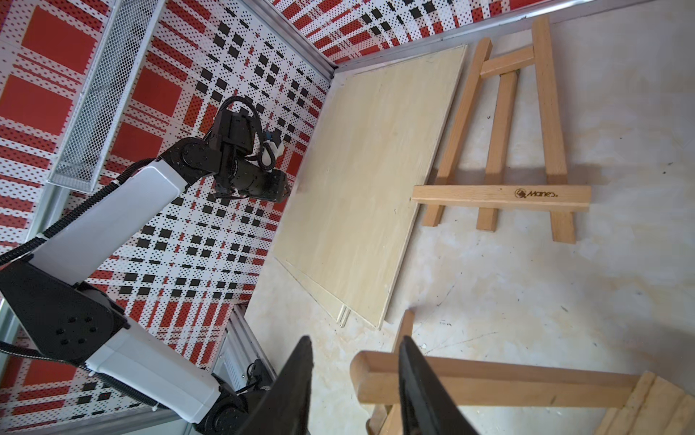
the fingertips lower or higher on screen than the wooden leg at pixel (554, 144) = lower
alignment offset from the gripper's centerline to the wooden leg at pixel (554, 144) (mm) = right by 233 / up by 30
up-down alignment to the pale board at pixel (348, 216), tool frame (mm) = down by 141
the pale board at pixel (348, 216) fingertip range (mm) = 412
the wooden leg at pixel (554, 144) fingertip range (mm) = 324
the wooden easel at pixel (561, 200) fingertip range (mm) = 267
